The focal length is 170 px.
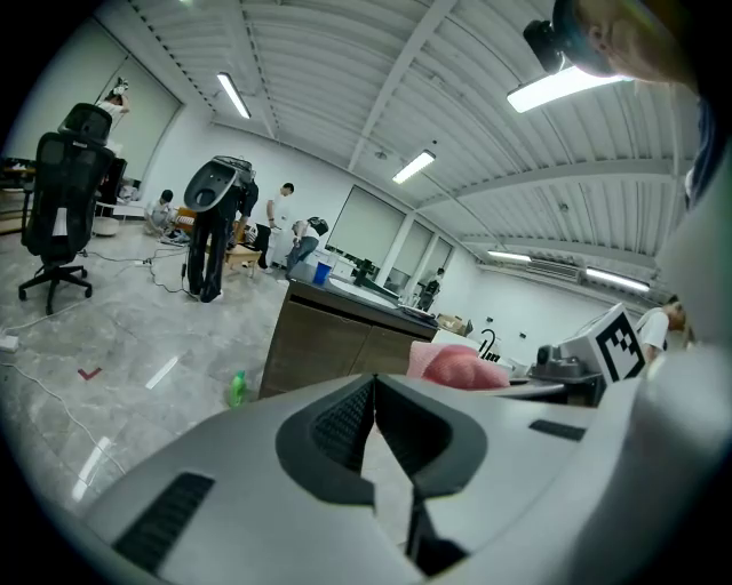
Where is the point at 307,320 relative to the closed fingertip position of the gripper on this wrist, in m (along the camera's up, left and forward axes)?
(-0.060, 0.252, 0.550)

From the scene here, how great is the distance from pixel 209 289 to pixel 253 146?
3.75 m

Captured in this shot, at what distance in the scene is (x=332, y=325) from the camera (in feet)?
2.30

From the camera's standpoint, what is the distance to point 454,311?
17.189 ft

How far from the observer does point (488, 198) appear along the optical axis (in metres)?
2.47

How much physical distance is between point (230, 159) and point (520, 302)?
6.14 m

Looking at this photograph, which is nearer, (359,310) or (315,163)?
(359,310)

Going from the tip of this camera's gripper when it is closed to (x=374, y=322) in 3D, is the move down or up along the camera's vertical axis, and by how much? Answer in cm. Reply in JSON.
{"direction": "down", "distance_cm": 8.8}

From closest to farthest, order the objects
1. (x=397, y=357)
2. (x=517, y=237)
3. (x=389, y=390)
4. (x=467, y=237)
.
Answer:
1. (x=389, y=390)
2. (x=397, y=357)
3. (x=517, y=237)
4. (x=467, y=237)

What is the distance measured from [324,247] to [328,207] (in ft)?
3.10

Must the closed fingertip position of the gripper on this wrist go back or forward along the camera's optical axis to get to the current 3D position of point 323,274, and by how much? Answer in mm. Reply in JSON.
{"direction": "forward", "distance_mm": 605}

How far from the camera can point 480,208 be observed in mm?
2901

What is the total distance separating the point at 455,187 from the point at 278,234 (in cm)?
363.6

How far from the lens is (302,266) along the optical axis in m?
0.88

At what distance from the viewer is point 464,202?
3.00m

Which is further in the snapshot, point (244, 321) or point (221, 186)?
point (244, 321)

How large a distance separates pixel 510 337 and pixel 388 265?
384.7cm

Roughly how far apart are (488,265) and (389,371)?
5.48 metres

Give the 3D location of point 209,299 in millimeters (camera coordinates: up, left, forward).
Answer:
(-75, 1480, 1282)

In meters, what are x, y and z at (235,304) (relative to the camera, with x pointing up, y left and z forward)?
(-0.130, 1.376, 1.526)

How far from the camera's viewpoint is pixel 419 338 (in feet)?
2.90

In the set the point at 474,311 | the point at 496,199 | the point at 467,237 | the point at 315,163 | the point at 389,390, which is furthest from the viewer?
the point at 474,311

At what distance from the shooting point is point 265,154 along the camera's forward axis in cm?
291.5

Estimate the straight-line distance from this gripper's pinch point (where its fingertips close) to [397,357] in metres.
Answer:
0.83

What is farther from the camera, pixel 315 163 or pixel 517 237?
pixel 315 163

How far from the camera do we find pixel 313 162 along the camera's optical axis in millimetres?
3322

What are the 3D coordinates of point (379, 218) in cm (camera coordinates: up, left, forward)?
(185.9, -26.5, 418.7)
